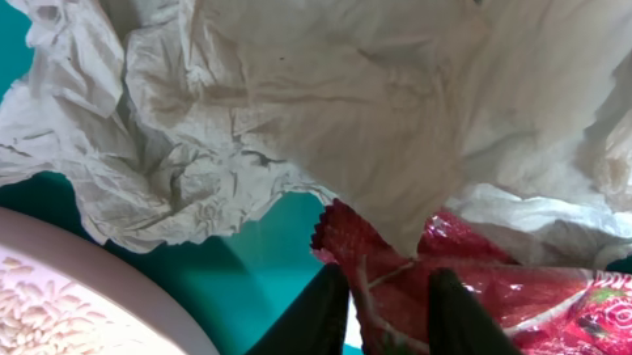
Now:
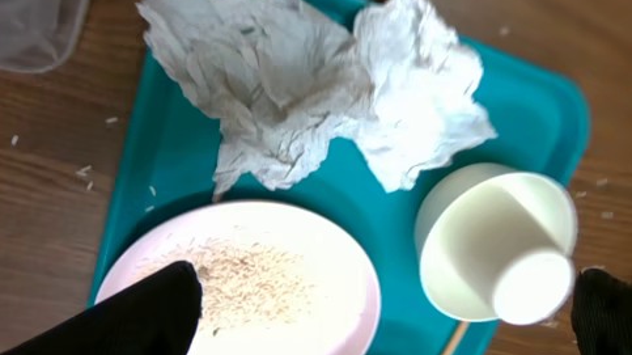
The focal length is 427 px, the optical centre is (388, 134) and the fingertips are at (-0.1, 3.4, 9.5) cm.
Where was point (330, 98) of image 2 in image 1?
[302, 137]
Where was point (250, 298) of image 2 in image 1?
out of view
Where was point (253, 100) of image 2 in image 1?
[146, 22]
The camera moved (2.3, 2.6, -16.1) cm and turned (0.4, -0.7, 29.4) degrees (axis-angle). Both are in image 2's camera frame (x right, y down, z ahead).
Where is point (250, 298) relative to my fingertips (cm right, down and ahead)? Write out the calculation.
Match in image 1: out of view, so can't triangulate
Depth by eye ≈ 29.2 cm
Right of the camera = (x − centre x) × depth / focal length = (250 − 388) × 29.2 / 427 = -9.4 cm
Down from the camera = (y − centre y) × depth / focal length = (298 − 134) × 29.2 / 427 = 11.2 cm
Offset = (right, down, depth) − fingertips = (-9.4, 11.2, 29.2) − (-0.1, 3.4, 9.5) = (-9.3, 7.8, 19.7) cm
Between the fingers? no
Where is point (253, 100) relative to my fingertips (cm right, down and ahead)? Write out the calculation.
Match in image 1: (146, 22)
Lens distortion: small
Without the rotation = (146, 22) rotated by (-0.4, 0.7, -29.4) degrees = (130, 157)
Parallax in x = 130 − 253 = -123 px
Pixels from centre = 130 − 388 = -258 px
Depth = (focal length × move right − pixels from centre × move ahead) / parallax = (427 × 2.3 − (-258) × (-16.1)) / (-123) = (982.1 − 4153.8) / (-123) = -3171.7 / (-123) = 25.8 cm
Right of the camera = (x − centre x) × depth / focal length = (253 − 388) × 25.8 / 427 = -8.2 cm
Down from the camera = (y − centre y) × depth / focal length = (100 − 134) × 25.8 / 427 = -2.1 cm
Offset = (right, down, depth) − fingertips = (-8.2, -2.1, 25.8) − (-0.1, 3.4, 9.5) = (-8.1, -5.5, 16.3) cm
Between the fingers? no
